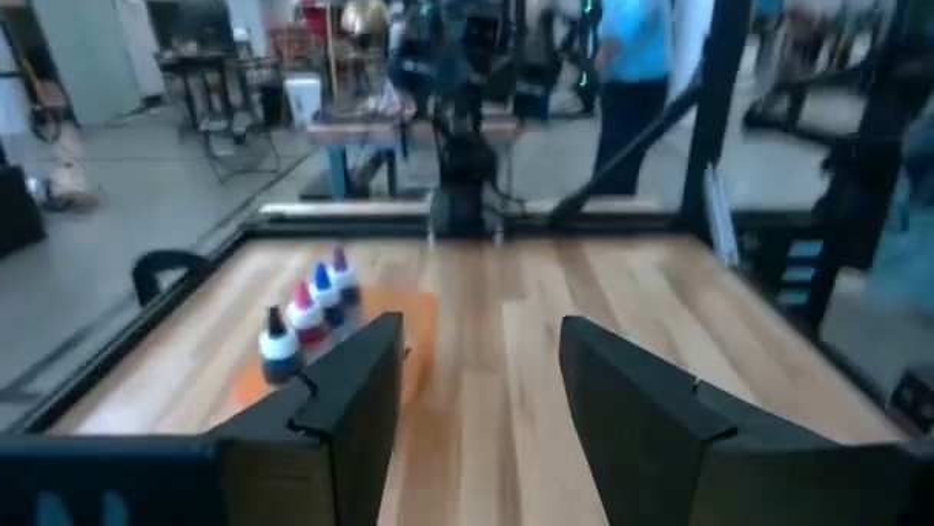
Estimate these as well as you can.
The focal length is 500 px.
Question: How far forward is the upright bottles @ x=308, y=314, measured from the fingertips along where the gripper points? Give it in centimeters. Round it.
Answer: 28 cm

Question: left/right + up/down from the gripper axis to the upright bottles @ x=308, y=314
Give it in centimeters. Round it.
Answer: 13 cm left, 14 cm down

